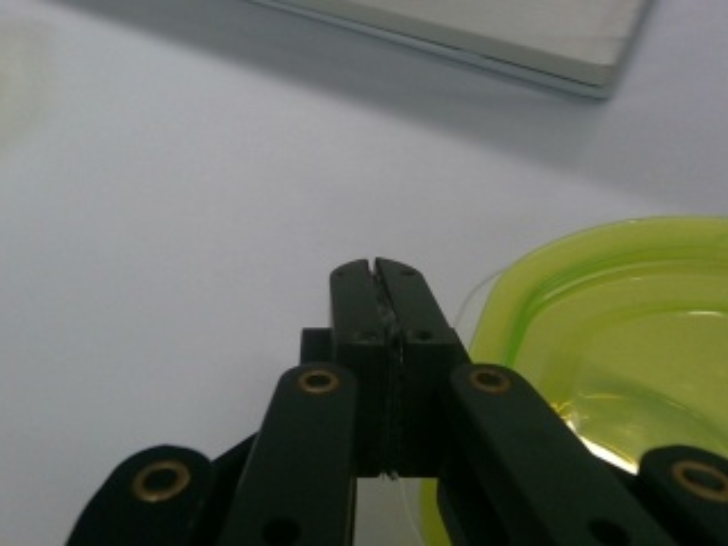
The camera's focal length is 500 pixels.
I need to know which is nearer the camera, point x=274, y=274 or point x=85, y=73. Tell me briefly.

Point x=274, y=274 is the nearer one.

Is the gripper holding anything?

No, its jaws look closed and empty

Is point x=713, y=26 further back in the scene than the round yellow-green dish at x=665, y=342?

yes

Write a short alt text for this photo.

A black robot gripper hovers over a white surface beside a translucent yellow-green dish.

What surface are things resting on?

A plain white surface

